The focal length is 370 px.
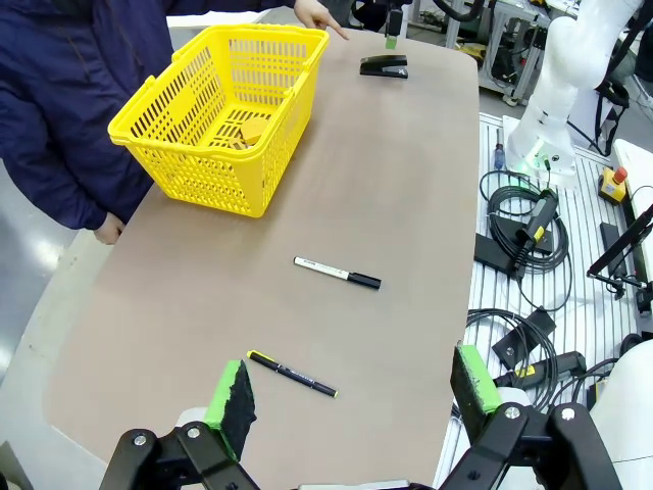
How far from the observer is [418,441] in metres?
0.432

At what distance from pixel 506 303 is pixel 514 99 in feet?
6.799

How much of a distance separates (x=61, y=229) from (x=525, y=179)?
217.0cm

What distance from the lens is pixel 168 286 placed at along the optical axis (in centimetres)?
54.5

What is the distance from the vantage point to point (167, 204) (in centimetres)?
62.3

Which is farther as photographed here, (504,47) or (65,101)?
(504,47)

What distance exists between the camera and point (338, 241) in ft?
1.932

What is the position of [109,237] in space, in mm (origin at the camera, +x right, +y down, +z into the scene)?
(-518, -30, 785)

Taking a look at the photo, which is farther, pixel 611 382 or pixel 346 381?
pixel 346 381

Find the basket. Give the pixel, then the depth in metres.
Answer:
(162,154), 0.473 metres

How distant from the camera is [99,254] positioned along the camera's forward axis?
5.278 ft

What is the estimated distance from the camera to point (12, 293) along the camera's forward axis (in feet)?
4.871

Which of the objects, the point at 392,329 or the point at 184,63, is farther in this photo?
the point at 184,63

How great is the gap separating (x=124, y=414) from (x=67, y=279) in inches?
58.54

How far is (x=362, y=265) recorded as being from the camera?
0.566 meters

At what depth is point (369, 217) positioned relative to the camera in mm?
613

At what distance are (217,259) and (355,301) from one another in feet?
0.739

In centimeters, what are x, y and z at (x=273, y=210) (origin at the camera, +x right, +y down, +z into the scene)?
(-8.7, -6.6, 61.9)
